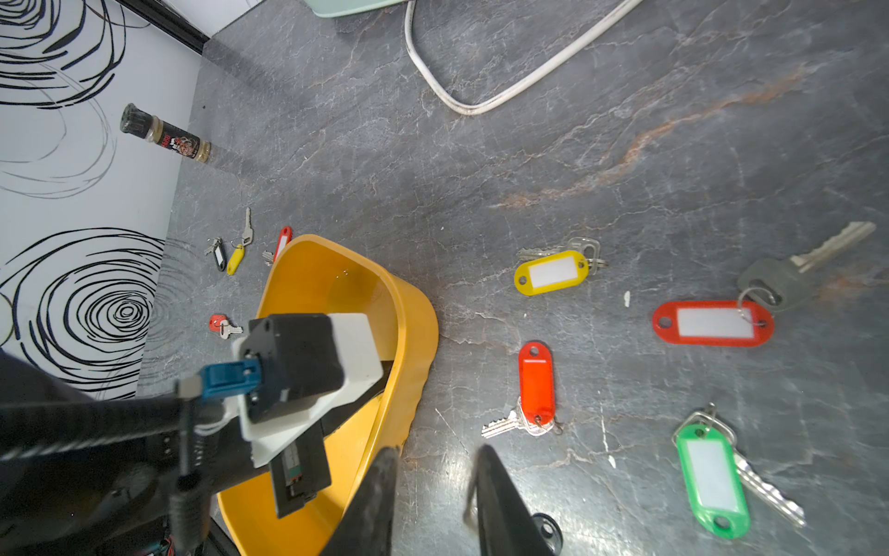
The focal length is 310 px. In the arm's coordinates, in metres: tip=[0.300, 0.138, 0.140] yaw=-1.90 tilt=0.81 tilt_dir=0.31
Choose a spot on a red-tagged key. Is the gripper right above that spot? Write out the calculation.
Red-tagged key: at (535, 357)
Going straight down, the gripper lands at: (543, 388)
Offset right in the image ≈ -0.005 m
Offset up in the image ≈ 0.018 m
Image right, in the arm's axes = (cos(yaw), sin(yaw)) = (cos(-1.90), sin(-1.90)) = (-0.323, -0.946)
Image up, in the arm's axes = (-sin(yaw), cos(yaw)) = (0.946, -0.323)
Move = offset right × image right + offset up × image up = -0.005 × (-0.323, -0.946) + 0.018 × (0.946, -0.323) = (0.019, -0.001) m
Goal = tip + move = (0.300, 0.138) + (0.019, -0.001) = (0.319, 0.137) m
Length of the move = √(0.019² + (-0.001)²) = 0.019 m
Lined up (within 0.02 m)? 0.019 < 0.02, so yes
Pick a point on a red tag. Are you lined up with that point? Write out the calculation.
Red tag: at (692, 323)
Going straight down, the gripper lands at: (543, 388)
Offset right in the image ≈ 0.080 m
Offset up in the image ≈ 0.040 m
Image right, in the arm's axes = (cos(yaw), sin(yaw)) = (cos(-1.90), sin(-1.90)) = (-0.323, -0.946)
Image up, in the arm's axes = (-sin(yaw), cos(yaw)) = (0.946, -0.323)
Move = offset right × image right + offset up × image up = 0.080 × (-0.323, -0.946) + 0.040 × (0.946, -0.323) = (0.012, -0.089) m
Goal = tip + move = (0.300, 0.138) + (0.012, -0.089) = (0.312, 0.049) m
Length of the move = √(0.012² + (-0.089)²) = 0.090 m
Lined up (within 0.02 m)? 0.090 ≥ 0.02, so no
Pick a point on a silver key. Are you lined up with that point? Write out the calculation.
Silver key: at (776, 276)
Going straight down, the gripper lands at: (543, 388)
Offset right in the image ≈ 0.115 m
Offset up in the image ≈ 0.062 m
Image right, in the arm's axes = (cos(yaw), sin(yaw)) = (cos(-1.90), sin(-1.90)) = (-0.323, -0.946)
Image up, in the arm's axes = (-sin(yaw), cos(yaw)) = (0.946, -0.323)
Move = offset right × image right + offset up × image up = 0.115 × (-0.323, -0.946) + 0.062 × (0.946, -0.323) = (0.022, -0.129) m
Goal = tip + move = (0.300, 0.138) + (0.022, -0.129) = (0.322, 0.009) m
Length of the move = √(0.022² + (-0.129)²) = 0.131 m
Lined up (within 0.02 m)? 0.131 ≥ 0.02, so no
